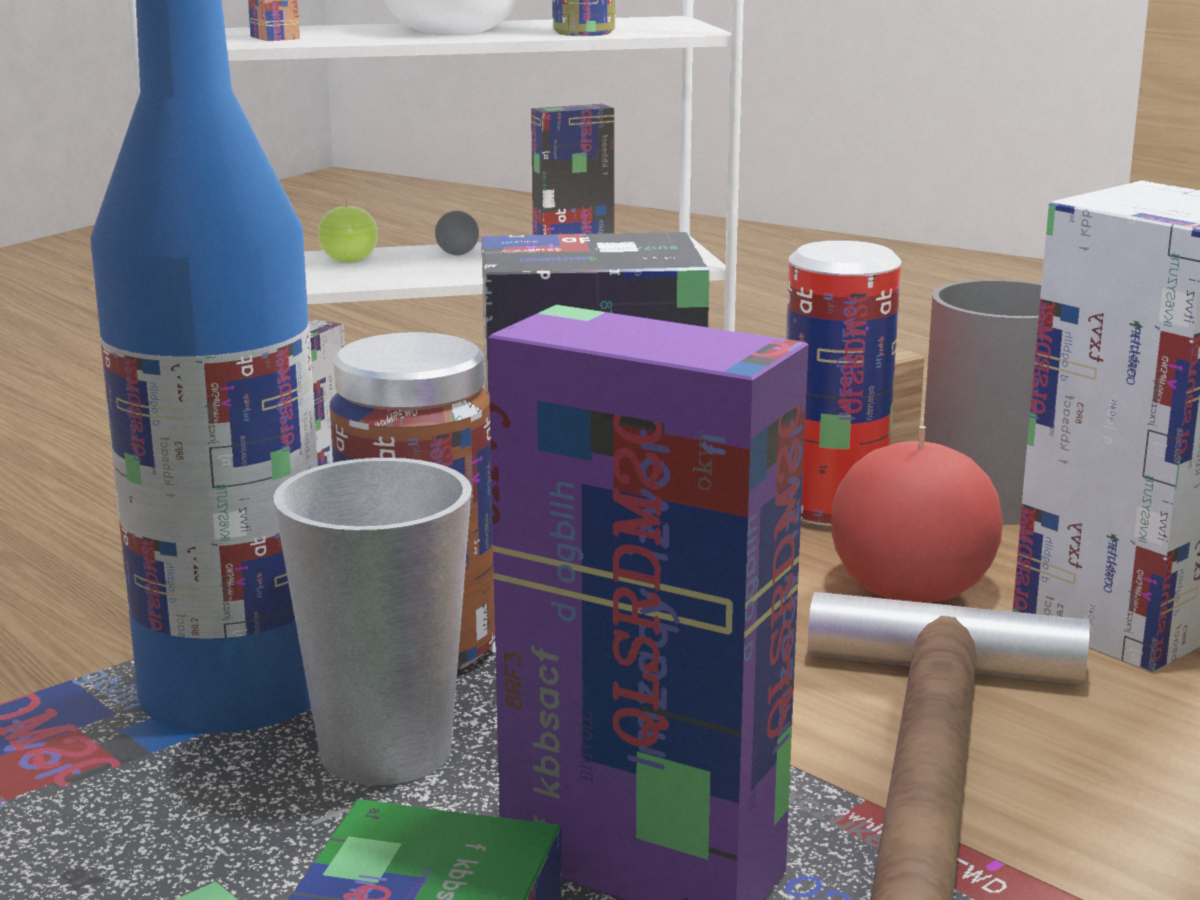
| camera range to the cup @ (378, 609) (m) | 0.593 |
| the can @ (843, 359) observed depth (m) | 0.813 |
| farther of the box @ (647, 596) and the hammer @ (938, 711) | hammer |
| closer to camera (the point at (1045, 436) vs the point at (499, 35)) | point at (1045, 436) |
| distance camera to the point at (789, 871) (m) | 0.574 |
